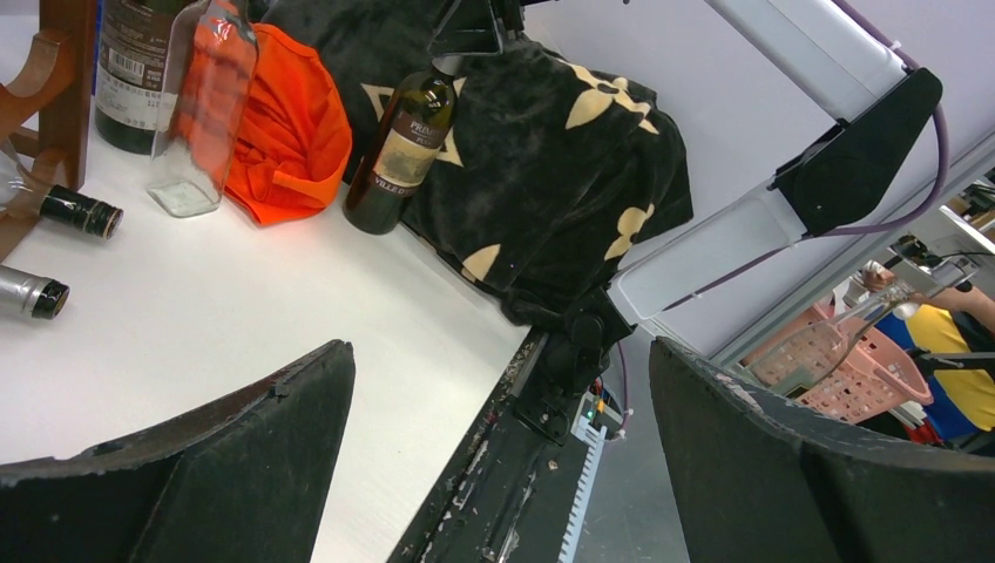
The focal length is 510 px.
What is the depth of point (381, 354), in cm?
52.4
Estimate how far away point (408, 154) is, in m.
0.572
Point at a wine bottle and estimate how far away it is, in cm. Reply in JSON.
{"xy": [32, 198], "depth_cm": 39.0}
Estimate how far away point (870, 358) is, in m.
0.851
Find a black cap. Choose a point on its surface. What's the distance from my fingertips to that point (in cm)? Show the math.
Where the fingertips would meet: pixel (499, 347), depth ≈ 14.9 cm
Black cap: pixel (53, 296), depth ≈ 35.1 cm
Ahead = object depth - fingertip depth = 35.1 - 14.9 = 20.2 cm
Right of the fingertips ≈ -31.5 cm
Down from the fingertips ≈ -1.0 cm
Straight-line distance = √(ahead² + right² + down²) = √(20.2² + (-31.5)² + (-1.0)²) = 37.4 cm
